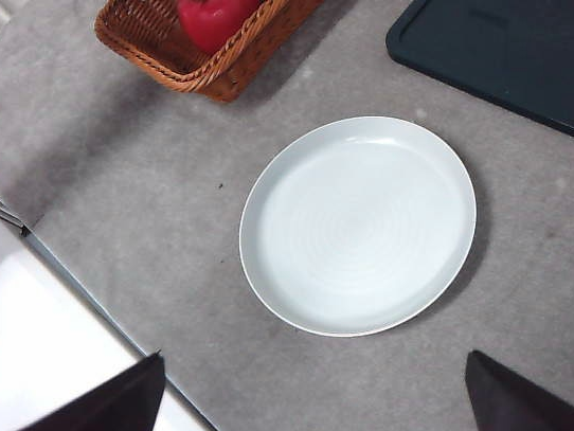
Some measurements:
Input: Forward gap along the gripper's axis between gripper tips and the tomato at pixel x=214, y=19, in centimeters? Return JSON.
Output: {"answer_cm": 38.9}
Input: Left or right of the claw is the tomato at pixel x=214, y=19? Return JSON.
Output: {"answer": "left"}
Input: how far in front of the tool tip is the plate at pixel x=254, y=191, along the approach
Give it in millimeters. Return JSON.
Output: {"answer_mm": 293}
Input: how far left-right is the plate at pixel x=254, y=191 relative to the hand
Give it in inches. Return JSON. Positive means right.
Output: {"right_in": -2.0}
